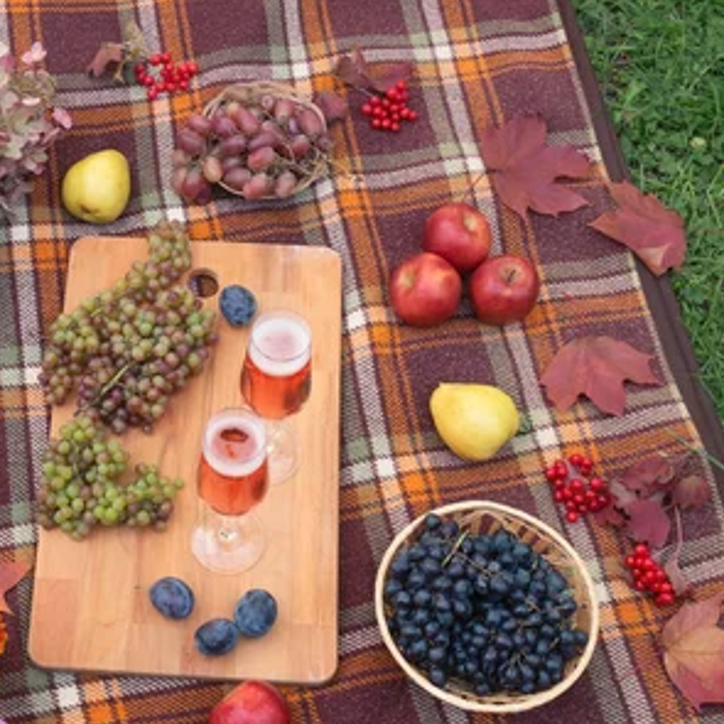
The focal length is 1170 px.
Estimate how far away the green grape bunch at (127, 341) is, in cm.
174.7
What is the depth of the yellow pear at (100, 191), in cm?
191.1
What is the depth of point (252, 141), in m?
1.950
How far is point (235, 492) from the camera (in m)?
1.684
